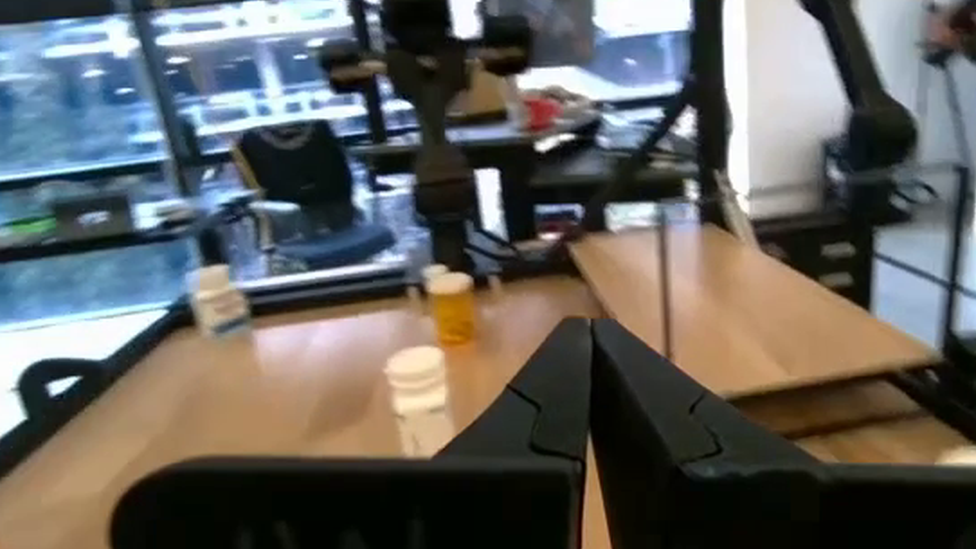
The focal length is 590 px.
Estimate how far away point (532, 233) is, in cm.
120.8
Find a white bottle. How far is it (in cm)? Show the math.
Position in the image: (416, 368)
Edge pixels: (393, 406), (446, 398)
Apparent span = sqrt((446 - 393)^2 + (406 - 398)^2) = 54 px
Real span: about 3.6 cm
Depth = focal length * real span / apparent span = 590 * 3.6 / 54 = 39.3 cm
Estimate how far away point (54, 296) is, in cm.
329.9
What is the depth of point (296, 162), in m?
2.91
